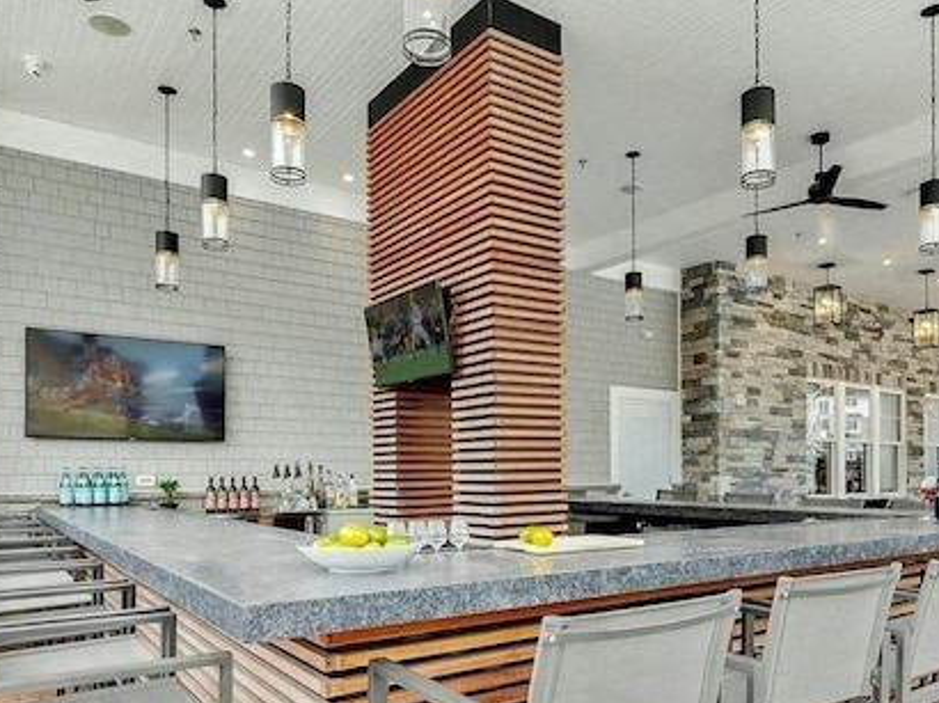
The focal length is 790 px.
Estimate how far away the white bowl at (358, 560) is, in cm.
188.9
